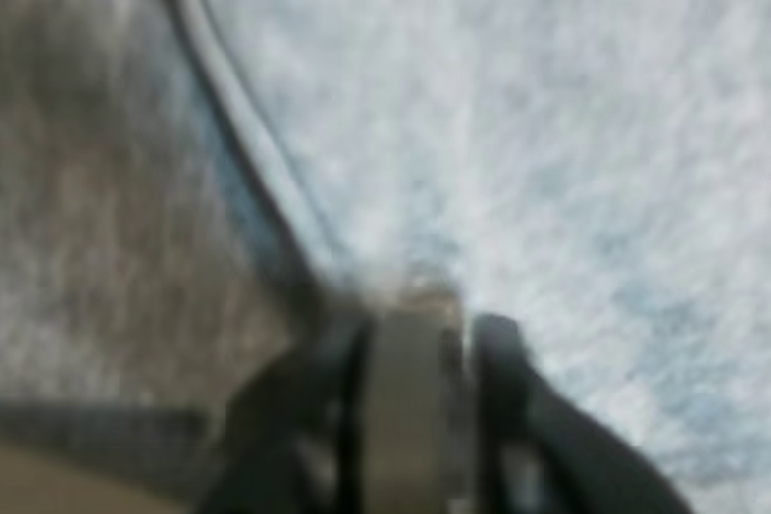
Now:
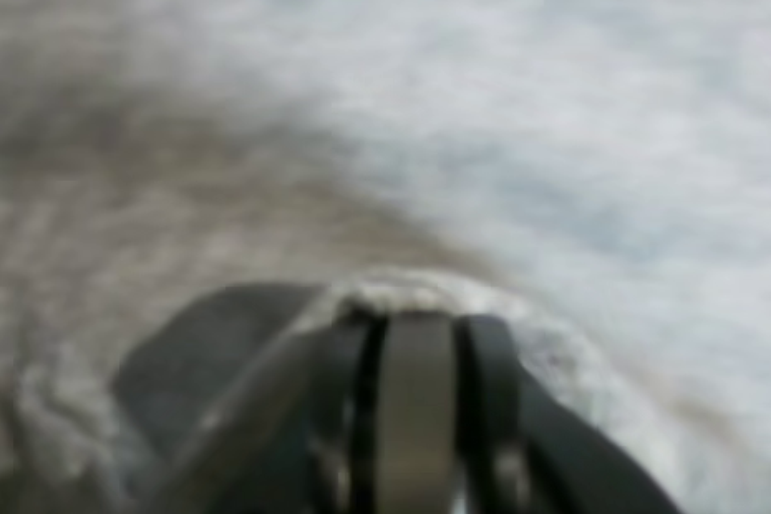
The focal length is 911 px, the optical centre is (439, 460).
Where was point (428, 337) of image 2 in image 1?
on the gripper
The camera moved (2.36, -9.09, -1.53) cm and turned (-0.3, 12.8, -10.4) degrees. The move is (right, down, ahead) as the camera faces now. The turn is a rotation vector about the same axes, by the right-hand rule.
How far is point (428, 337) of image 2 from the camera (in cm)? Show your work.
In image 1: it moves with the camera, so can't triangulate
Estimated depth: about 10.3 cm
